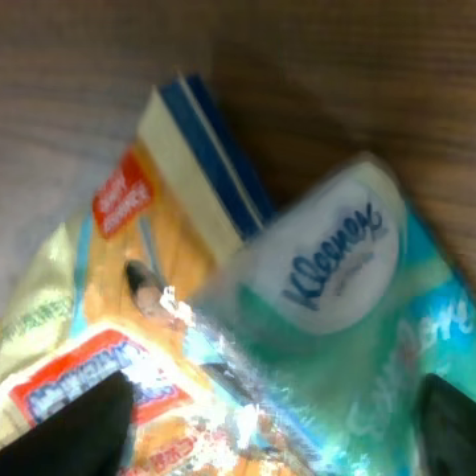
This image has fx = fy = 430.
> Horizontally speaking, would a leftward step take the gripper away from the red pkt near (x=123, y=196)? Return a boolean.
False
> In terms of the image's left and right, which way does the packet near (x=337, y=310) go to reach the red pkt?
Left.
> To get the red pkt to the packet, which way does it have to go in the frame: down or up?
Down.
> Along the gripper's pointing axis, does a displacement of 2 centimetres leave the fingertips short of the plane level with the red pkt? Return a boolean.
True
